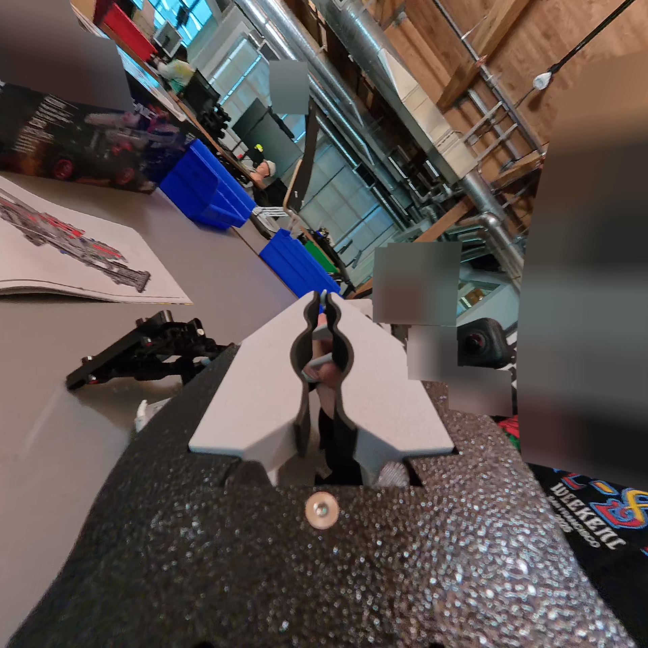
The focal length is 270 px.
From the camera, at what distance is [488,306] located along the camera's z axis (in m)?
3.961

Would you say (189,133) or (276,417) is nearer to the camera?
(276,417)

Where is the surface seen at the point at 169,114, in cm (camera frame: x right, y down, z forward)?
(-20.2, -27.4, 35.6)

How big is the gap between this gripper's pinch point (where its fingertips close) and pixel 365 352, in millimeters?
65

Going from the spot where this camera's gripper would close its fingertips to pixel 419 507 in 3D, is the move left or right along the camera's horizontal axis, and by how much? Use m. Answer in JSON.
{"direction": "right", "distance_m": 0.018}

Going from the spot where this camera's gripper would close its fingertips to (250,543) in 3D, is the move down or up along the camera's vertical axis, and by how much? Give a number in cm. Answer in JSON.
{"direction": "down", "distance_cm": 5.1}

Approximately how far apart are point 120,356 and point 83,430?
0.161ft

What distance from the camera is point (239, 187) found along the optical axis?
703 millimetres

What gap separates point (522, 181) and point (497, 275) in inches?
53.22

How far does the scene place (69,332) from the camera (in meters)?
0.195

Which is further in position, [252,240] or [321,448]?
[252,240]

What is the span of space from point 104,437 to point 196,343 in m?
0.076

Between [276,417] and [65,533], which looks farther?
[65,533]

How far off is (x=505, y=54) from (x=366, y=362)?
4254 millimetres

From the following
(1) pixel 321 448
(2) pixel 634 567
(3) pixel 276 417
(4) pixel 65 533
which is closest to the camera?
(3) pixel 276 417

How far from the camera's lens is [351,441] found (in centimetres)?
7.2

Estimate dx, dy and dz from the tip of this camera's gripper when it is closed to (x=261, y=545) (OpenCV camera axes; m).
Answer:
(-0.010, 0.052, -0.107)

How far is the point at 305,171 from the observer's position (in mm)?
1351

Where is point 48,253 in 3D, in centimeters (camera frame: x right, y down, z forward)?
(-21.6, -5.5, 21.3)

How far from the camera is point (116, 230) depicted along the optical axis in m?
0.327

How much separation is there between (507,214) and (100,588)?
15.765 feet

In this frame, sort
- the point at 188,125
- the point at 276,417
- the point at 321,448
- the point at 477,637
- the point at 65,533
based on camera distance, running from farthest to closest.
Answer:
the point at 188,125, the point at 321,448, the point at 65,533, the point at 276,417, the point at 477,637

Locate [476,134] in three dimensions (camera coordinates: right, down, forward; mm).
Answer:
(2034, -2531, 3637)

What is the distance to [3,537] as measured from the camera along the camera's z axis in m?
0.113

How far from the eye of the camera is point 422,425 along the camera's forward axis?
70 millimetres

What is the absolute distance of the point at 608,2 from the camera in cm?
192.7

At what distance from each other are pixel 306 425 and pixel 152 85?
0.460 meters
